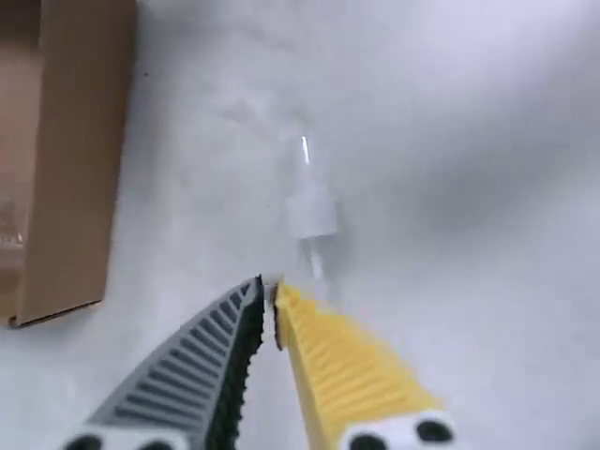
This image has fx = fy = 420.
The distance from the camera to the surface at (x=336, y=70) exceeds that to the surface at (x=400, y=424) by 130 mm.
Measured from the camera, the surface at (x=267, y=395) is 207 mm away.
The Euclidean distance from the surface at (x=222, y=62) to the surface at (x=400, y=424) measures 199 mm.
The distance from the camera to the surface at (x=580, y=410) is 173 mm.
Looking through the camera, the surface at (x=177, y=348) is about 100 mm away.
